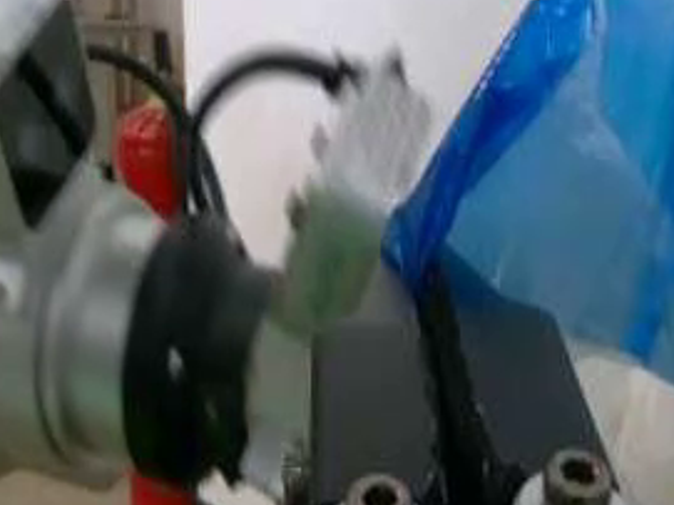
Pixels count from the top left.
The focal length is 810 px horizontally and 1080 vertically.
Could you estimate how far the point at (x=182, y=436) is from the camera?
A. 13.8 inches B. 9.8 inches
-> B. 9.8 inches
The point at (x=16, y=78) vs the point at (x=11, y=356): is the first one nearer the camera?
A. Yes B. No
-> A. Yes
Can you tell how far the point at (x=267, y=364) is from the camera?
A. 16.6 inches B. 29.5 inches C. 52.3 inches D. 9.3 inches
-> D. 9.3 inches
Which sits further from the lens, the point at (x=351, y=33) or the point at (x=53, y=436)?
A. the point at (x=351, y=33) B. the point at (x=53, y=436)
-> A. the point at (x=351, y=33)
